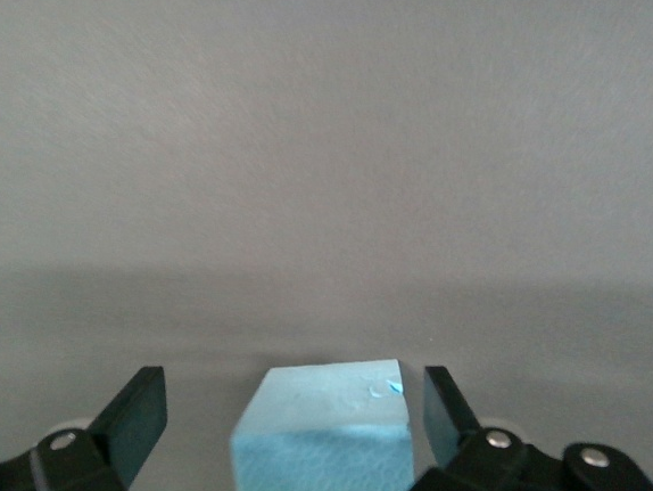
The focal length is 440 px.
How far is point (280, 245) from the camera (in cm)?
19.6
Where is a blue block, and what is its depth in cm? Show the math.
Position in the image: (329, 430)
Edge pixels: (230, 437), (410, 427)
Apparent span = √((410 − 230)² + (437 − 427)²) = 180 px
True span ≈ 5.6 cm
Depth = focal length × true span ÷ apparent span = 440 × 5.6 ÷ 180 = 13.7 cm
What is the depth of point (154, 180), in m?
0.197
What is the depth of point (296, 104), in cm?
19.2
